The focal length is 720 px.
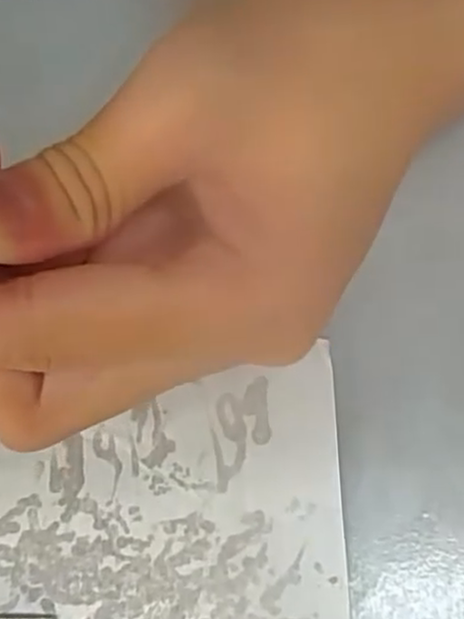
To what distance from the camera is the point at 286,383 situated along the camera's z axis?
18.6cm

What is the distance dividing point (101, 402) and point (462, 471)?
97 mm

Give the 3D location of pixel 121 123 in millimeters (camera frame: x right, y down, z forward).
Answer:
(-19, -31, 119)

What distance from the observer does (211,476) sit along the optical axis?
18.2 cm

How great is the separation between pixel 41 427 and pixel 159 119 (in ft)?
0.203

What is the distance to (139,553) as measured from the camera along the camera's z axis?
0.177 meters

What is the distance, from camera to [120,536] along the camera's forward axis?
0.583ft

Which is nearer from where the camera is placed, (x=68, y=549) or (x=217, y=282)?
(x=217, y=282)

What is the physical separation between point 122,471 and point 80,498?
12mm

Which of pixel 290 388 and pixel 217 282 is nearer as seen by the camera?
pixel 217 282

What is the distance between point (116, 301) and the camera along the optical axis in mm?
113

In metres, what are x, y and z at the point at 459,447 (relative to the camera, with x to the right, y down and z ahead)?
(0.058, 0.035, 0.184)

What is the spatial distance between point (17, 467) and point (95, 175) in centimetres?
9.4

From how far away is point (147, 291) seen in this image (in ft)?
0.375

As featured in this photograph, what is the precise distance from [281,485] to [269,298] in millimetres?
76

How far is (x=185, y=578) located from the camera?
0.175 meters

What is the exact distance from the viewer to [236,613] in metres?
0.173

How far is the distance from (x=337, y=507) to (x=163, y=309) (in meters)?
0.089

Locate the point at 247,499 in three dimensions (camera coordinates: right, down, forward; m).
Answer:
(0.004, 0.047, 0.180)

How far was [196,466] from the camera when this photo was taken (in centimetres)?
18.2
